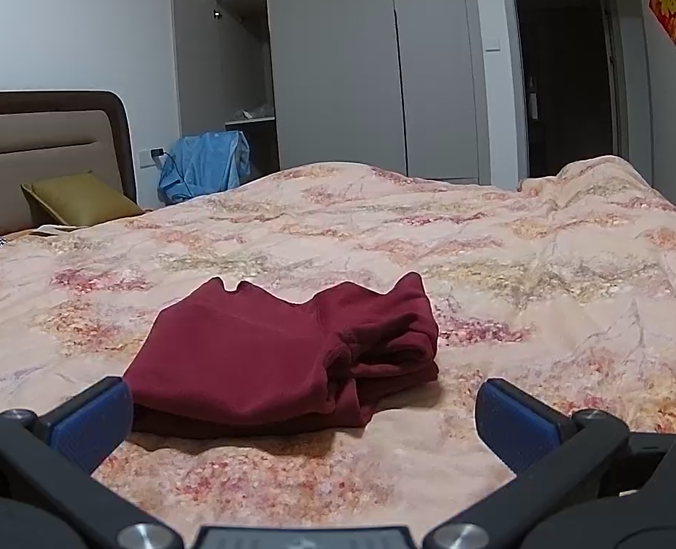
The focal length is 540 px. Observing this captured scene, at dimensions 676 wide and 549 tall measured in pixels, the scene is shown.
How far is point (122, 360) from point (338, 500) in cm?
31.9

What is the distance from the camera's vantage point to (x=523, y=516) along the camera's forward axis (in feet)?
0.212

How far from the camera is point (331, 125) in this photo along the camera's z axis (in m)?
3.196

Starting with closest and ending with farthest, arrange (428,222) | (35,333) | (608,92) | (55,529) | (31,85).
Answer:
(55,529) → (35,333) → (428,222) → (31,85) → (608,92)

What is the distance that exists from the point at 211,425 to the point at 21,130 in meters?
1.996

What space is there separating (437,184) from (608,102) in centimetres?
307.9

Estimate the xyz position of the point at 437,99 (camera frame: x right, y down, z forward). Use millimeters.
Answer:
(580, -1002, 2967)

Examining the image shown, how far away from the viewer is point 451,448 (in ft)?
1.163

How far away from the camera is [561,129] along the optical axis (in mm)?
4152

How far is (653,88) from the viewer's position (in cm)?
250.5

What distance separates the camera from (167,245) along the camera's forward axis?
44.45 inches

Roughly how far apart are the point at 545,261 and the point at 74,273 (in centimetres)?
80.4

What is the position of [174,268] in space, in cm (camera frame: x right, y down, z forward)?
(-27.3, -0.9, 87.4)

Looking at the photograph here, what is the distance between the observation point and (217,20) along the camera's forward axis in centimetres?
338.6

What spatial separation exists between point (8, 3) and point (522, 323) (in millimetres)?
2498

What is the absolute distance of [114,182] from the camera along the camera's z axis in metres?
2.330

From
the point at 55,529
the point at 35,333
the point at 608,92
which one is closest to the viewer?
the point at 55,529

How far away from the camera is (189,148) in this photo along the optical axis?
2976 millimetres

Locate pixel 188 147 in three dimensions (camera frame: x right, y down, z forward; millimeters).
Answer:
(-864, -735, 2982)

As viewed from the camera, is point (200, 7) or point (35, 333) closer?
point (35, 333)

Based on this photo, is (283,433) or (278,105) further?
(278,105)

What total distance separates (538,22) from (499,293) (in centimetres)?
425.3
